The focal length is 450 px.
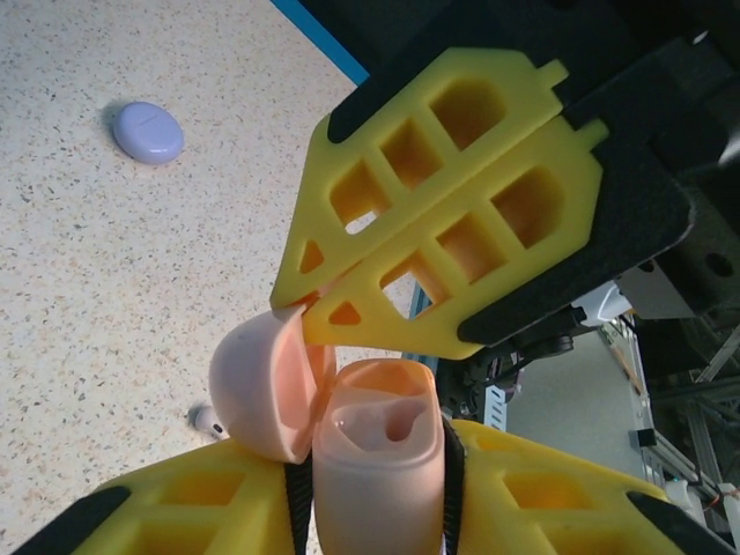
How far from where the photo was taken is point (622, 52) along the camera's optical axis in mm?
67

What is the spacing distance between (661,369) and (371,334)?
146.98 inches

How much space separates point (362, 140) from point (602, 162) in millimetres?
39

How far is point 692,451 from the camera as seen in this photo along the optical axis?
2.92 m

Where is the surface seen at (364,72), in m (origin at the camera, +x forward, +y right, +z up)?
(0.634, -0.007, 0.289)

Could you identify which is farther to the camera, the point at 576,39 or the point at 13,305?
the point at 13,305

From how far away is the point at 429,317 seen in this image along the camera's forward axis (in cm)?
7.8

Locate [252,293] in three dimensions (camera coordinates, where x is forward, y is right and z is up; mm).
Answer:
(363, -94, -13)

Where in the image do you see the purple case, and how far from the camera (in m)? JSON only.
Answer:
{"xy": [146, 130], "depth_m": 0.331}

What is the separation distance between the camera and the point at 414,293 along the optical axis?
1.642 feet

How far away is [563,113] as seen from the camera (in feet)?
0.22

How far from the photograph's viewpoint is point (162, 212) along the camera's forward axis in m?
0.34

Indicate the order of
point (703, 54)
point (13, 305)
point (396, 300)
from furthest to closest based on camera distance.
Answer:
point (396, 300), point (13, 305), point (703, 54)

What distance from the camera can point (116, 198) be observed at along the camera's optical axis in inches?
12.47

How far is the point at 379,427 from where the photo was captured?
6.9 centimetres

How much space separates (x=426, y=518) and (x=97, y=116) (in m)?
0.37

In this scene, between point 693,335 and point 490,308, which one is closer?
point 490,308

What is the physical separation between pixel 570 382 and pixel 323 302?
2.264ft
